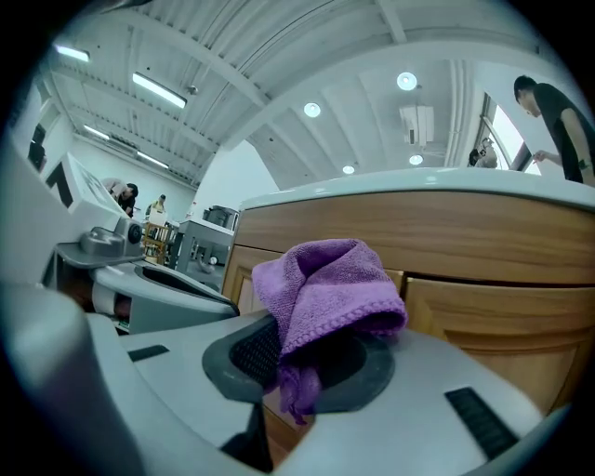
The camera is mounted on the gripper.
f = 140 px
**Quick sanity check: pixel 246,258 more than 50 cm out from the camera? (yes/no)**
No

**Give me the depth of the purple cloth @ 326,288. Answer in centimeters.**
8.3 cm

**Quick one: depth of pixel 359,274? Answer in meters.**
0.086 m

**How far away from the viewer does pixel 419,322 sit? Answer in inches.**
2.9 in

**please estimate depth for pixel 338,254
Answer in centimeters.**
10.2 cm

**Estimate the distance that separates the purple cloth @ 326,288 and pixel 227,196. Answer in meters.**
3.680 m

